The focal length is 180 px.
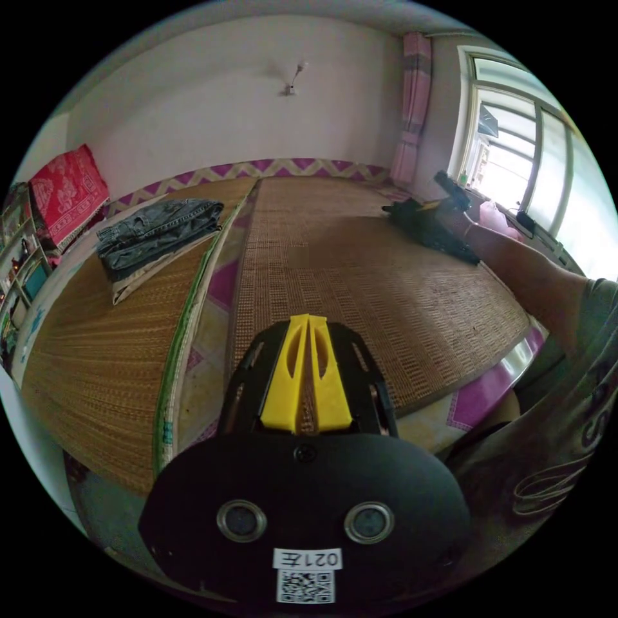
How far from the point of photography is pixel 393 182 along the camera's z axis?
2004 millimetres

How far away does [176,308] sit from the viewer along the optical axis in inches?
14.27

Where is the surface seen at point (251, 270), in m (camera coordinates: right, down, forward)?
(-0.171, -0.124, 0.483)

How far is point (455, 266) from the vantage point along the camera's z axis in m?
0.621

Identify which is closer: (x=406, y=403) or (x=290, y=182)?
(x=406, y=403)

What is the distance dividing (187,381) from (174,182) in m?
2.595

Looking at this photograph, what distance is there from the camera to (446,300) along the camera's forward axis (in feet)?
1.524

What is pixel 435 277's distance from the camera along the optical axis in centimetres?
53.8

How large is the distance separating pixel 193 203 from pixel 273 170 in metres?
1.838

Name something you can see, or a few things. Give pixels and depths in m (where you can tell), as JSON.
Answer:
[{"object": "pink curtain", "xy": [415, 109]}, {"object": "woven mat", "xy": [360, 277], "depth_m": 0.496}, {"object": "red cloth", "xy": [67, 189]}, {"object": "window", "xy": [515, 161]}, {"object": "black pants", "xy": [428, 228]}]

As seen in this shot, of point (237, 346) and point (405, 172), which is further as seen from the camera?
point (405, 172)

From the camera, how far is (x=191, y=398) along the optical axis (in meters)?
0.263

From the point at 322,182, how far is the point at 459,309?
1.741 m

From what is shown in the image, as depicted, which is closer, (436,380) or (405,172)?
(436,380)

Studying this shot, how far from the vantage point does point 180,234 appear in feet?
1.557

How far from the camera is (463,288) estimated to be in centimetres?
52.1

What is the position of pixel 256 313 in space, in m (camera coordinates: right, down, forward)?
(-0.122, -0.002, 0.383)

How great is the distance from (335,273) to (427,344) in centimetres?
30.0
